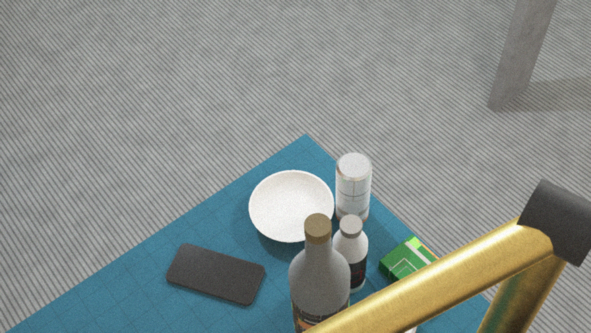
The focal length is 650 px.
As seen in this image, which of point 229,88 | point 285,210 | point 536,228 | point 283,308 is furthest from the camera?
point 229,88

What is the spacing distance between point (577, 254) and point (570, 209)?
0.114ft

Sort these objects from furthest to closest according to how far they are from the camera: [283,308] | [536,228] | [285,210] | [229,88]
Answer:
[229,88], [285,210], [283,308], [536,228]

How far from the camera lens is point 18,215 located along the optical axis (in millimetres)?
2200

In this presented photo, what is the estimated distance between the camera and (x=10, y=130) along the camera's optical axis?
242.7 centimetres

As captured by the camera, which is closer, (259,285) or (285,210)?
(259,285)

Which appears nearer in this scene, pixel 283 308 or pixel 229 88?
pixel 283 308

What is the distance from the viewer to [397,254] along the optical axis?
0.979 m

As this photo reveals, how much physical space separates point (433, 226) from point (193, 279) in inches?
49.63

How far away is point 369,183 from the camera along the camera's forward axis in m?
0.962

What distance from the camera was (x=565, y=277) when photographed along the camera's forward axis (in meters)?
1.974

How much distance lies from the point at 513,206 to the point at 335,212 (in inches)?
49.32

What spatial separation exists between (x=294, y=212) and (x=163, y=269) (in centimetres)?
22.6

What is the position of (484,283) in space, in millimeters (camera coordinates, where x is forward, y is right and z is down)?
(521, 151, 94)

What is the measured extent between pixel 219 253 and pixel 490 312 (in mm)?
504

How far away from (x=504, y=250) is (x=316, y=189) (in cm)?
57.1

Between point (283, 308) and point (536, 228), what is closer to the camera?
point (536, 228)

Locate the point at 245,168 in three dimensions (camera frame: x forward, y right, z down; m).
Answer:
(2.274, -0.176, 0.006)

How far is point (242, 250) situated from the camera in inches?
40.46

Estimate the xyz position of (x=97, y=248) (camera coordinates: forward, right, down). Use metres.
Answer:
(2.110, -0.640, 0.264)

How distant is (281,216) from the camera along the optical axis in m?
1.057

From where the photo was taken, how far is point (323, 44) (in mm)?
2623

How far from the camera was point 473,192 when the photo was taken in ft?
7.121
